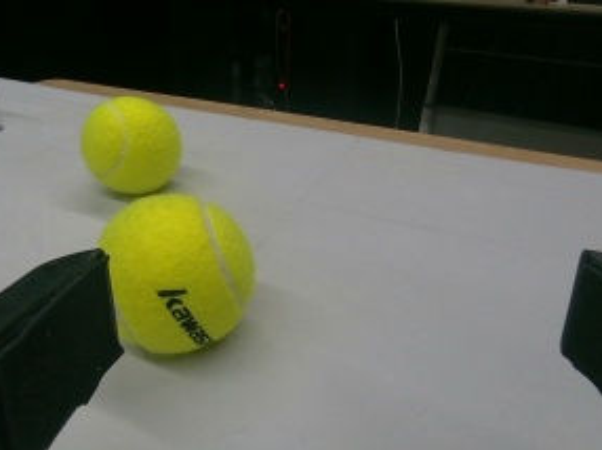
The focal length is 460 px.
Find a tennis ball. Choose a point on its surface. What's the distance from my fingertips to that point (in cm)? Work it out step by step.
Where the fingertips would meet: pixel (336, 278), depth ≈ 11.2 cm
Tennis ball: pixel (175, 247), depth ≈ 16.4 cm
Ahead = object depth - fingertip depth = 16.4 - 11.2 = 5.2 cm
Right of the fingertips ≈ -5.3 cm
Down from the fingertips ≈ -0.8 cm
Total distance = √(ahead² + right² + down²) = √(5.2² + (-5.3)² + (-0.8)²) = 7.5 cm
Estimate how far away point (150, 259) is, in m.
0.162
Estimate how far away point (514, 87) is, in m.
1.418
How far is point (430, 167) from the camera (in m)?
0.380
